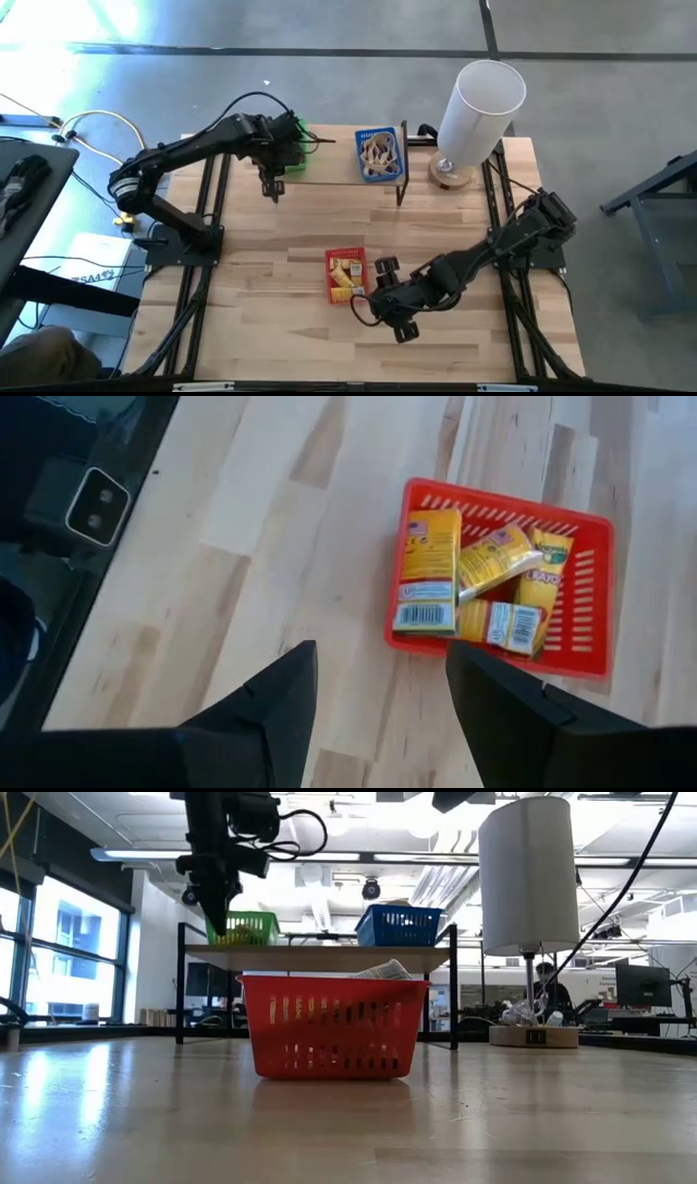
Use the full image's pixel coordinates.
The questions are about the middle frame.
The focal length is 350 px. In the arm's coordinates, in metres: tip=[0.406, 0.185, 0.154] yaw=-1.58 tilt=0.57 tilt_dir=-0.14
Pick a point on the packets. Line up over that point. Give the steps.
Packets: at (428, 573)
Spot straight below the gripper: (352, 659)
Gap right in the image ≈ 0.044 m
Gap up in the image ≈ 0.052 m
Image right, in the arm's axes = (cos(yaw), sin(yaw)) = (cos(-1.58), sin(-1.58)) = (-0.009, -1.000)
Image up, in the arm's axes = (-sin(yaw), cos(yaw)) = (1.000, -0.009)
Move = gap right × image right + gap up × image up = 0.044 × (-0.009, -1.000) + 0.052 × (1.000, -0.009) = (0.052, -0.044) m
New position = tip + move = (0.406, 0.185) + (0.052, -0.044) = (0.458, 0.141) m
Distance to move = √(0.052² + (-0.044)²) = 0.068 m
Lined up already (within 0.02 m)? 0.068 ≥ 0.02, so no
